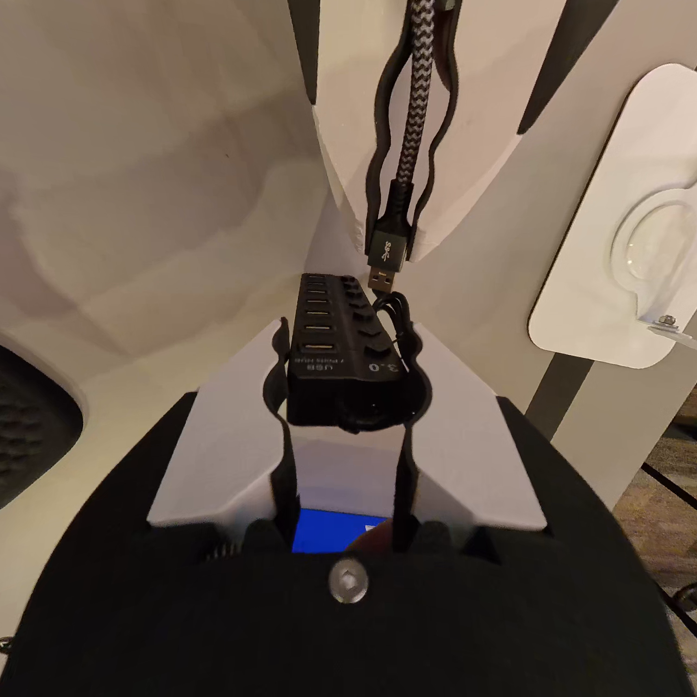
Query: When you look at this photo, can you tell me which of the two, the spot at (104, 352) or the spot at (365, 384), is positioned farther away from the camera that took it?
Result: The spot at (104, 352) is further.
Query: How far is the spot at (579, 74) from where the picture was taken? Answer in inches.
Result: About 9.6 inches from the camera.
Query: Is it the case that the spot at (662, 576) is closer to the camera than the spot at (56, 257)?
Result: No
